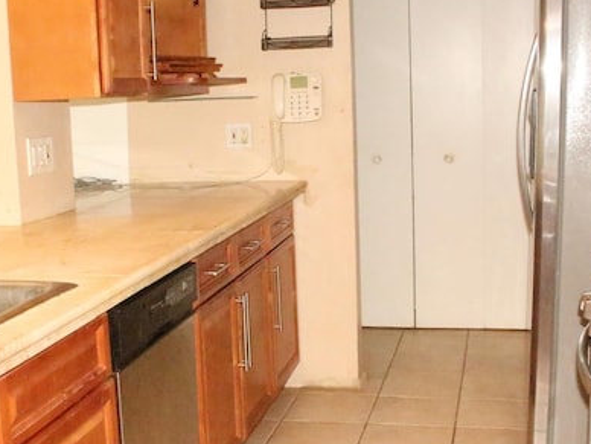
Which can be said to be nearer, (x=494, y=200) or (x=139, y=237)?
(x=139, y=237)

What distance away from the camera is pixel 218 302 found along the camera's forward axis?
9.31 feet

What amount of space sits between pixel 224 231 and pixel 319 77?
120 cm

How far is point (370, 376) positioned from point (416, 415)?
51 cm

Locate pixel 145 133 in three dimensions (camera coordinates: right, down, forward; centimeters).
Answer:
(-62, -37, 393)

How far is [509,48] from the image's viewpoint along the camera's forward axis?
179 inches

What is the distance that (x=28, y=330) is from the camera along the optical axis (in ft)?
5.39

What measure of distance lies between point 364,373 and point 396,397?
27cm

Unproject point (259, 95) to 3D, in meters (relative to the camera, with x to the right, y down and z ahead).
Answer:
(-0.14, -0.51, 3.85)

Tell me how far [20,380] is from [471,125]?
3.36 metres

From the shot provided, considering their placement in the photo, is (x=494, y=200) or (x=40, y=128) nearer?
(x=40, y=128)

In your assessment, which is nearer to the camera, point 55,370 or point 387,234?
point 55,370

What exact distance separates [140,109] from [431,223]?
163 cm

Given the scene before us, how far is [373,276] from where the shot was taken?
486 cm

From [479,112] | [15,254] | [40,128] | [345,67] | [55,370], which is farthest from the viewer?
[479,112]

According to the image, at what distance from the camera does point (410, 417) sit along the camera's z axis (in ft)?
11.9

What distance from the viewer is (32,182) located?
2.96 meters

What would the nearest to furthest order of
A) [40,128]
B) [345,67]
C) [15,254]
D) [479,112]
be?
[15,254] < [40,128] < [345,67] < [479,112]

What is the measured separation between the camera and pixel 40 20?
8.93ft

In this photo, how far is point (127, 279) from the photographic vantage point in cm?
207

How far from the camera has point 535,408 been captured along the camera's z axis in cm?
295

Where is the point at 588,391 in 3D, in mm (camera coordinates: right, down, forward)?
(667, 385, 2176)

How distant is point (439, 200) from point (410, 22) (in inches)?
34.5
